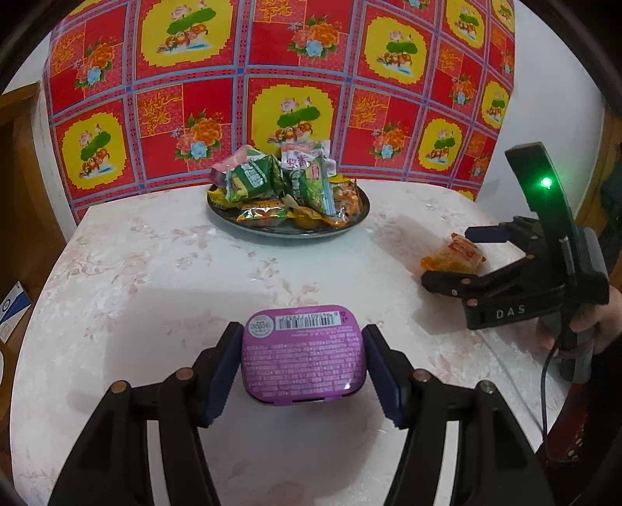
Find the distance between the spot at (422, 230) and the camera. Looks like 254 mm.
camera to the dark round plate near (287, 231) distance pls 195 mm, roughly.
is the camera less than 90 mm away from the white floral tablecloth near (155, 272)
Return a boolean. false
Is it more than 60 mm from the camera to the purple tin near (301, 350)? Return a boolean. true
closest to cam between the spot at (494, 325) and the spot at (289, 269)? The spot at (494, 325) is closer.
